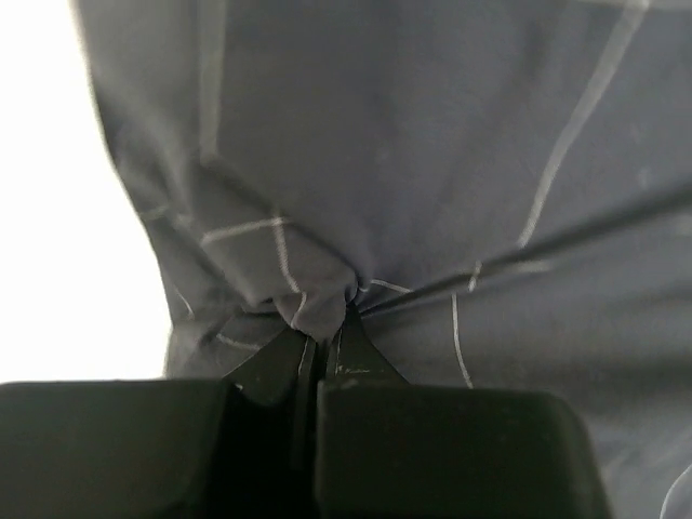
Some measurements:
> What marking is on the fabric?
Thin, pale crossing lines
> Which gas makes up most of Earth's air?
Nitrogen
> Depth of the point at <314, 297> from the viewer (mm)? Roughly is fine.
Depth: 121mm.
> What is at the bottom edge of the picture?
Those are the two dark fingers of a gripper.
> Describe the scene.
A dark gripper is pinching a piece of dark grey cloth with thin pale lines. The cloth is bunched into folds where it is held. A bright white area shows at the left.
